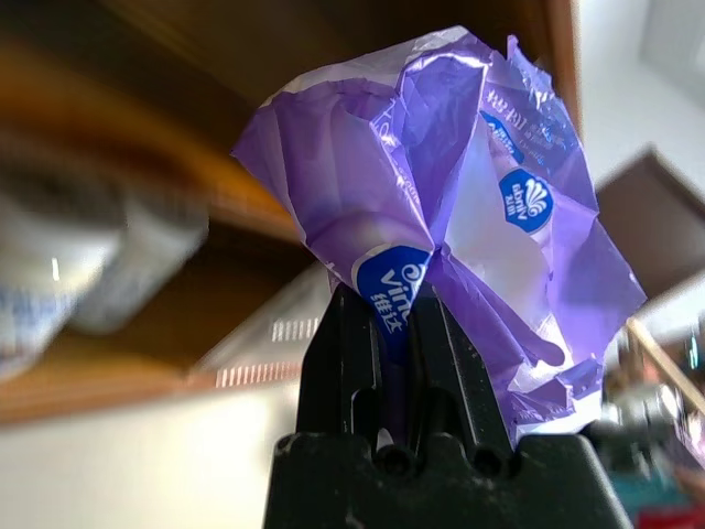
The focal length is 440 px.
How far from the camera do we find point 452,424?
6.9 cm

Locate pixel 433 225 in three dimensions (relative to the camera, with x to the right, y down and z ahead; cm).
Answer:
(1.9, -1.0, 10.1)

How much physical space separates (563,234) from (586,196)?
0.057 ft

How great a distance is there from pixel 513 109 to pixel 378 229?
0.333ft

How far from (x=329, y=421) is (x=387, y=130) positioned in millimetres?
57

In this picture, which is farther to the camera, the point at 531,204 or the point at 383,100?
the point at 531,204

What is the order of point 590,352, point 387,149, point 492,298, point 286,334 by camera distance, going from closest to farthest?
point 387,149, point 492,298, point 590,352, point 286,334

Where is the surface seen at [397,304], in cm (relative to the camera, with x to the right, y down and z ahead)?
(0.9, 0.7, 8.5)

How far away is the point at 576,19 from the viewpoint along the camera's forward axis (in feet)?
0.681

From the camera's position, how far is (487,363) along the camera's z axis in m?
0.113

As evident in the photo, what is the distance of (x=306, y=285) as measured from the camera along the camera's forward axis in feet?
0.838

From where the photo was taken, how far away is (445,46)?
0.373 feet

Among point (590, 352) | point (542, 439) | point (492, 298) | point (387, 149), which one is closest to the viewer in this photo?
point (542, 439)

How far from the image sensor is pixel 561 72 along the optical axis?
0.221 meters

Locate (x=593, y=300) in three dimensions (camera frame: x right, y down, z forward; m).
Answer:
(0.092, 0.013, 0.165)

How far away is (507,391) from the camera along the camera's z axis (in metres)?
0.114

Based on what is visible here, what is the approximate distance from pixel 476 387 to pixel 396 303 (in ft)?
0.072

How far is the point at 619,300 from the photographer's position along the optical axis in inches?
6.52

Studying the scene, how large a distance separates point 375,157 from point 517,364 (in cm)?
6.6

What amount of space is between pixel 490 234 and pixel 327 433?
0.306 feet

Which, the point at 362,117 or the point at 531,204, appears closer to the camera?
the point at 362,117

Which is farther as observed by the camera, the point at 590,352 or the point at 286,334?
the point at 286,334

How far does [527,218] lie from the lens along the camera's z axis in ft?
0.448
